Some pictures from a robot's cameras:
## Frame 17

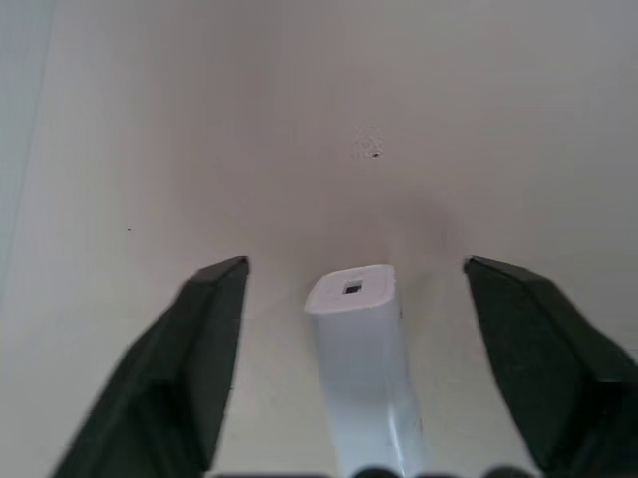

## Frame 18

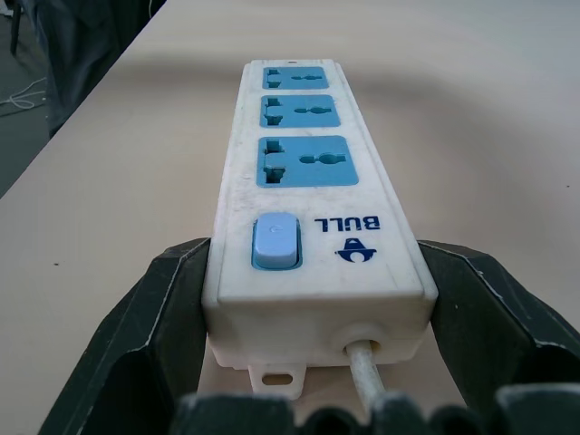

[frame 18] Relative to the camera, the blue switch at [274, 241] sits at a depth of nine centimetres.
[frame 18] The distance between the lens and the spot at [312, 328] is eight centimetres.
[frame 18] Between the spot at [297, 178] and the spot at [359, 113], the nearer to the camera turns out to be the spot at [297, 178].
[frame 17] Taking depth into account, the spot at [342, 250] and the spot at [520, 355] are six centimetres apart.
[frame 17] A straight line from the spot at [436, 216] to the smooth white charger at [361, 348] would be five centimetres long.
